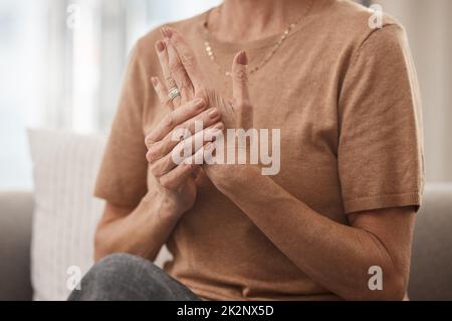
Determine whether point (216, 18) or the white cushion at pixel (64, 208) is closer to the camera. -> point (216, 18)
Do you think point (140, 75) or point (189, 94) is closer to the camera? -> point (189, 94)
what is distance between the white cushion at pixel (64, 208) and point (216, 18)
Measure in meters. Round it. Just the number. -> 0.4
depth of point (331, 212)
Measure in meters. Round it. Just the number. -> 1.2
Distance between point (140, 75) and point (331, 212) please
Measure in meters. Round it. Just the number. -> 0.3
